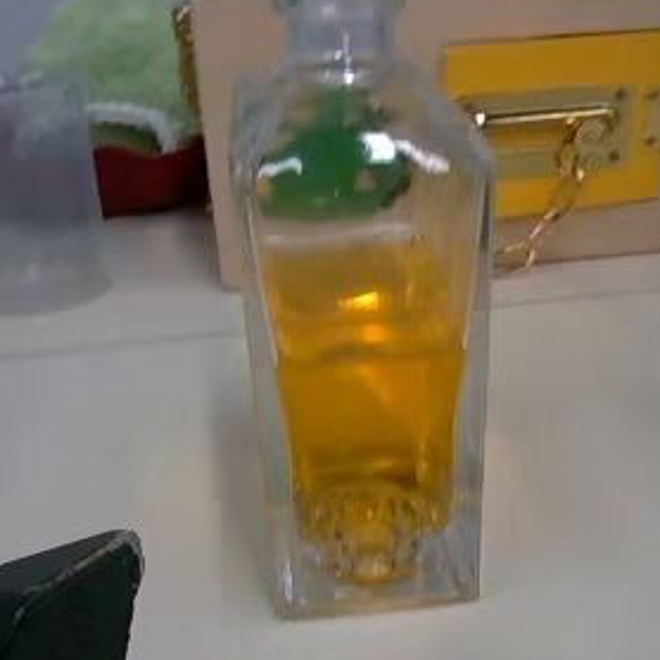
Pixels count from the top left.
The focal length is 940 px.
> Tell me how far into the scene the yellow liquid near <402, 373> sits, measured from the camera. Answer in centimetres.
20.2 centimetres
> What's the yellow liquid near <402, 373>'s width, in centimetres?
3.8 centimetres
